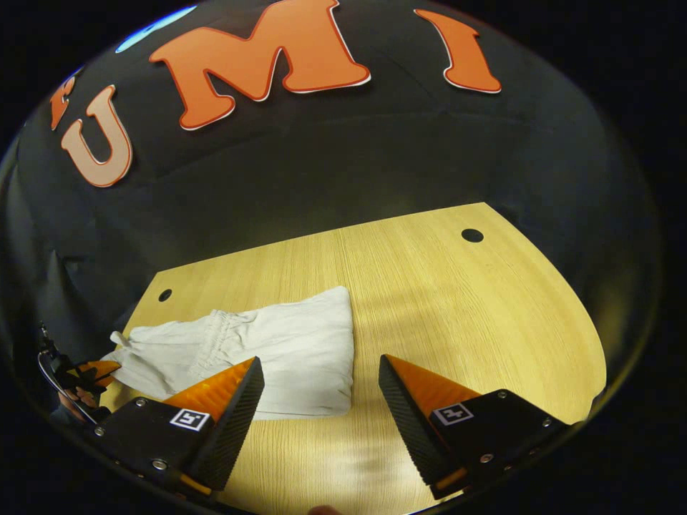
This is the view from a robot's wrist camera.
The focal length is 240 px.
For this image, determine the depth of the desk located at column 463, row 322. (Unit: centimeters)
33.3

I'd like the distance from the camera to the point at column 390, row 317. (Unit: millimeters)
377

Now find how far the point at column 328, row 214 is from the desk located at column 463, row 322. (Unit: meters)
0.419

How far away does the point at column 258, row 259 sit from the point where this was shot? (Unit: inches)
23.6

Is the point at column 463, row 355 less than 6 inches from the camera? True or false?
False.

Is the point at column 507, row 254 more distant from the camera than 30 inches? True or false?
False.

